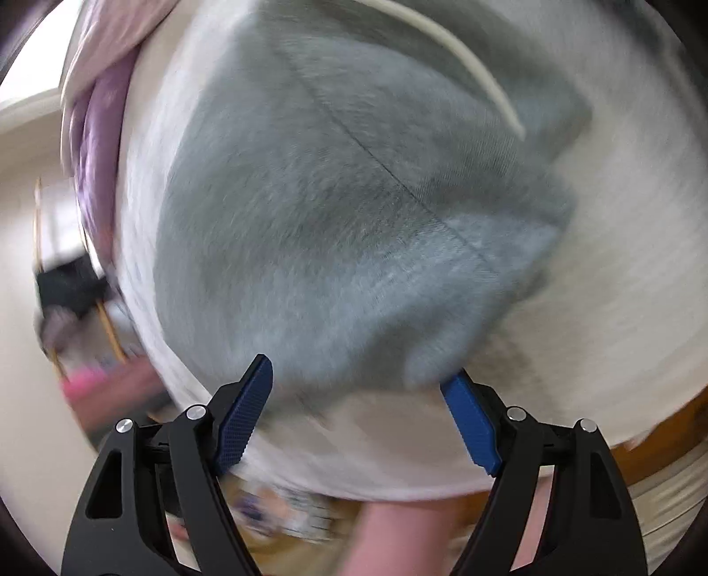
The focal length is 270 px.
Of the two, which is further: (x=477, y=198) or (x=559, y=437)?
(x=477, y=198)

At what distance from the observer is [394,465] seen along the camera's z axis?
0.214m

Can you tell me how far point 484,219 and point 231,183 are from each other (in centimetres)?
15.0

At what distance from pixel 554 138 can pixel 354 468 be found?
1.038 ft

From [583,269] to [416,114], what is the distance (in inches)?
4.30

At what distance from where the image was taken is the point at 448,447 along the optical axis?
0.173 metres

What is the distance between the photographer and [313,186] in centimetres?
13.2

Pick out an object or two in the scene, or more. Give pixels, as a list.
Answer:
- white cord [465, 58]

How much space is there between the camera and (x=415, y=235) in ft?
0.396

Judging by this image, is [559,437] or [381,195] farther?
[381,195]

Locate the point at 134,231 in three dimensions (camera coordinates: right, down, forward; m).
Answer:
(-0.460, -0.138, 0.439)

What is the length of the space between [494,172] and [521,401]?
0.130 meters

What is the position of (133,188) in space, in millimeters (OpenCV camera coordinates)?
(-425, -212, 382)

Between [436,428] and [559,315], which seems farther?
[436,428]

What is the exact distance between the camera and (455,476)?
183 mm

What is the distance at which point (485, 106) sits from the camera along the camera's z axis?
88 mm

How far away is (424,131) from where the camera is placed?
0.103 metres

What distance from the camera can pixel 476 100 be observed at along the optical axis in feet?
0.289
